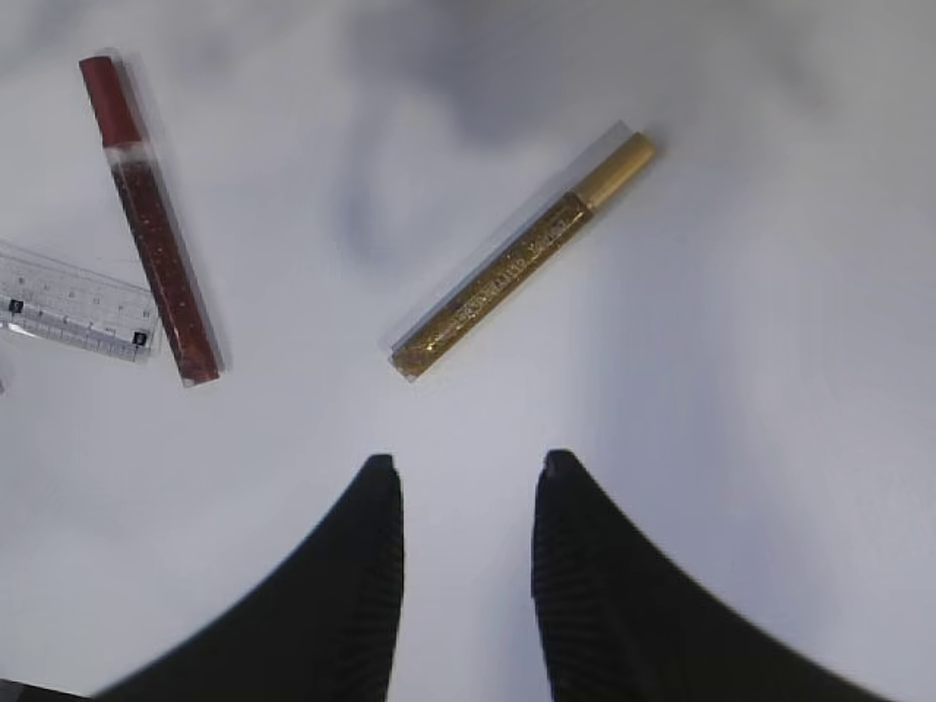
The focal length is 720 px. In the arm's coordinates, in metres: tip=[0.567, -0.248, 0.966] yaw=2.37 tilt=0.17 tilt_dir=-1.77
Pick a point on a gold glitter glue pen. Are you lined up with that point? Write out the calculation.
Gold glitter glue pen: pixel (574, 211)
Where the gripper would land: (495, 271)
Offset right in the picture ≈ 0.030 m
Offset up in the picture ≈ 0.024 m
Picture right, in the arm's axes = (cos(yaw), sin(yaw)) = (cos(2.37), sin(2.37)) = (-0.717, 0.697)
Picture up, in the arm's axes = (-sin(yaw), cos(yaw)) = (-0.697, -0.717)
Move = offset right × picture right + offset up × picture up = 0.030 × (-0.717, 0.697) + 0.024 × (-0.697, -0.717) = (-0.038, 0.004) m
Target = tip + move = (0.567, -0.248) + (-0.038, 0.004) = (0.529, -0.244) m
Length of the move = √((-0.038)² + 0.004²) = 0.038 m
Lined up (within 0.02 m)? 0.038 ≥ 0.02, so no
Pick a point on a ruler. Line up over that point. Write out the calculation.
Ruler: pixel (79, 307)
Where the gripper would land: (495, 271)
Offset right in the picture ≈ -0.171 m
Offset up in the picture ≈ -0.019 m
Picture right, in the arm's axes = (cos(yaw), sin(yaw)) = (cos(2.37), sin(2.37)) = (-0.717, 0.697)
Picture up, in the arm's axes = (-sin(yaw), cos(yaw)) = (-0.697, -0.717)
Move = offset right × picture right + offset up × picture up = -0.171 × (-0.717, 0.697) + (-0.019) × (-0.697, -0.717) = (0.136, -0.106) m
Target = tip + move = (0.567, -0.248) + (0.136, -0.106) = (0.703, -0.354) m
Length of the move = √(0.136² + (-0.106)²) = 0.172 m
Lined up to begin with (within 0.02 m)? 0.172 ≥ 0.02, so no
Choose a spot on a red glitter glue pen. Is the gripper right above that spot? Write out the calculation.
Red glitter glue pen: pixel (127, 152)
Where the gripper would land: (495, 271)
Offset right in the picture ≈ -0.143 m
Offset up in the picture ≈ 0.044 m
Picture right, in the arm's axes = (cos(yaw), sin(yaw)) = (cos(2.37), sin(2.37)) = (-0.717, 0.697)
Picture up, in the arm's axes = (-sin(yaw), cos(yaw)) = (-0.697, -0.717)
Move = offset right × picture right + offset up × picture up = -0.143 × (-0.717, 0.697) + 0.044 × (-0.697, -0.717) = (0.072, -0.131) m
Target = tip + move = (0.567, -0.248) + (0.072, -0.131) = (0.639, -0.379) m
Length of the move = √(0.072² + (-0.131)²) = 0.149 m
Lined up (within 0.02 m)? 0.149 ≥ 0.02, so no
